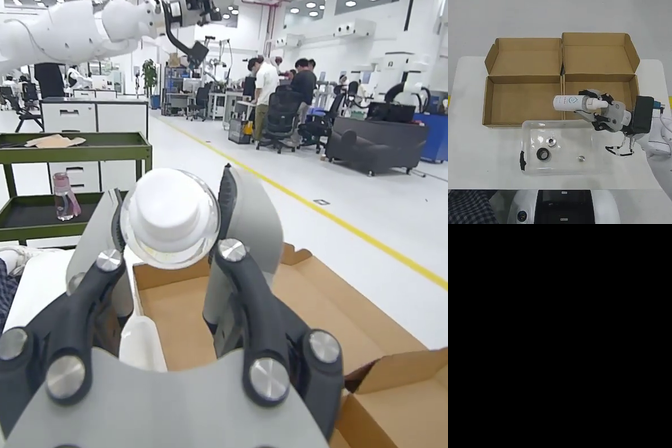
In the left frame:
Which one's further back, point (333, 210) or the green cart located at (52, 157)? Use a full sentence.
Of the two, point (333, 210) and the green cart located at (52, 157), the farther is point (333, 210).
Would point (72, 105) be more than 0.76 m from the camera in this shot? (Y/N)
Y
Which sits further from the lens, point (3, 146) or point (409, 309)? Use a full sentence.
Looking at point (409, 309) and point (3, 146), the one further back is point (409, 309).
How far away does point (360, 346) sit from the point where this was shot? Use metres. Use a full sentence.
In this image, the depth of point (360, 346) is roughly 0.52 m.
